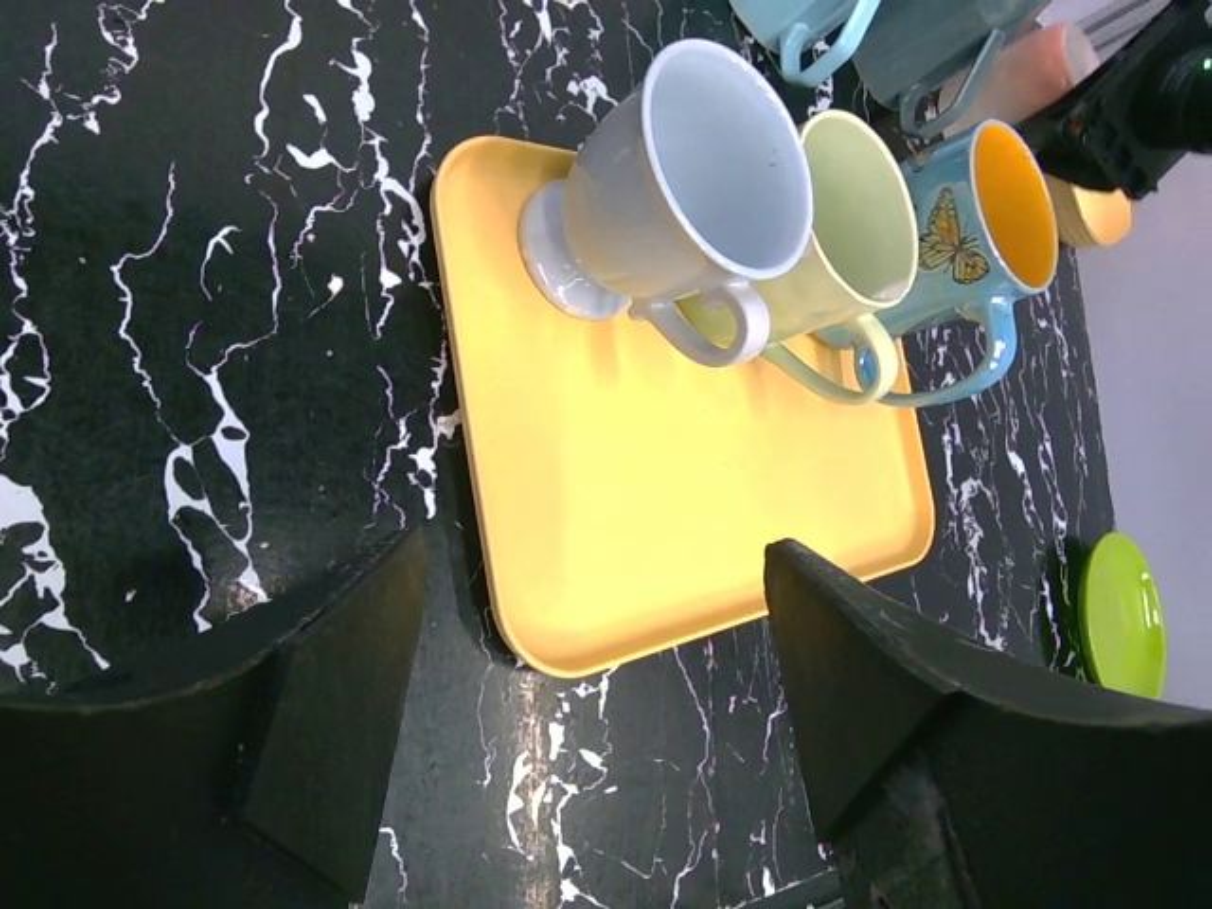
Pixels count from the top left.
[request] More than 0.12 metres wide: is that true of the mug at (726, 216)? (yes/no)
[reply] no
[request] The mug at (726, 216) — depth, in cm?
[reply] 29.8 centimetres
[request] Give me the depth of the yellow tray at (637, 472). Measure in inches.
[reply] 13.1 inches
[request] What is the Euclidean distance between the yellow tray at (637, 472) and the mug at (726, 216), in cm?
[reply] 11.5 centimetres
